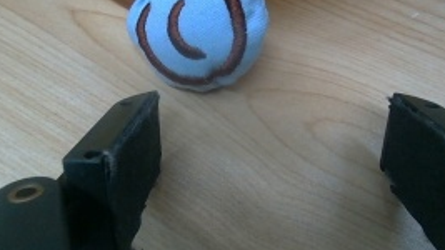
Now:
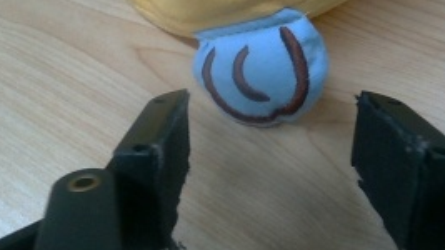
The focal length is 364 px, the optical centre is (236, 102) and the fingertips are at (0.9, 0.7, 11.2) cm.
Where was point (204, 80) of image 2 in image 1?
[138, 37]
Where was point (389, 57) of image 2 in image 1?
[334, 30]
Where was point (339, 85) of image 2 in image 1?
[284, 55]
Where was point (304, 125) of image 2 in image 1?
[243, 92]
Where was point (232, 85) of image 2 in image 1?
[166, 40]
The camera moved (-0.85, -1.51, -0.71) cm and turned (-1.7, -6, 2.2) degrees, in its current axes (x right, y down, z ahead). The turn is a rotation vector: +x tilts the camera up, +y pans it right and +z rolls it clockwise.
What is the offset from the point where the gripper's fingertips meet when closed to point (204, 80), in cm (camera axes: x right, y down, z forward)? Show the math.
In image 1: (138, 37)
Lens distortion: small
With the camera's turn undone = (138, 37) rotated by (1.7, 6, -2.2) degrees = (175, 30)
Shift in y = 30 - 80 = -50 px
Pixels from centre = 30 - 102 = -72 px
Depth = (focal length * move down - pixels from centre * move ahead) / shift = (364 * (-1.51) - (-72) * (-0.71)) / (-50) = (-549.64 - 51.12) / (-50) = -600.76 / (-50) = 12.0 cm
Right of the camera = (x - centre x) * depth / focal length = (204 - 236) * 12.0 / 364 = -1.1 cm
Down from the camera = (y - centre y) * depth / focal length = (80 - 102) * 12.0 / 364 = -0.7 cm
From the fingertips = (right, down, depth) - fingertips = (-1.1, -0.7, 12.0) - (0.9, 0.7, 11.2) = (-2.0, -1.4, 0.8) cm
Would the fingertips close on that exact spot? maybe
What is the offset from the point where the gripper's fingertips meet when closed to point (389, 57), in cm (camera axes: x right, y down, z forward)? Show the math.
In image 1: (334, 30)
Lens distortion: small
With the camera's turn undone = (334, 30) rotated by (1.7, 6, -2.2) degrees = (374, 11)
Shift in y = 11 - 57 = -46 px
Pixels from centre = 11 - 102 = -91 px
Depth = (focal length * move down - pixels from centre * move ahead) / shift = (364 * (-1.51) - (-91) * (-0.71)) / (-46) = (-549.64 - 64.61) / (-46) = -614.25 / (-46) = 13.4 cm
Right of the camera = (x - centre x) * depth / focal length = (389 - 236) * 13.4 / 364 = 5.6 cm
Down from the camera = (y - centre y) * depth / focal length = (57 - 102) * 13.4 / 364 = -1.7 cm
From the fingertips = (right, down, depth) - fingertips = (5.6, -1.7, 13.4) - (0.9, 0.7, 11.2) = (4.7, -2.4, 2.2) cm
Would the fingertips close on that exact spot? no
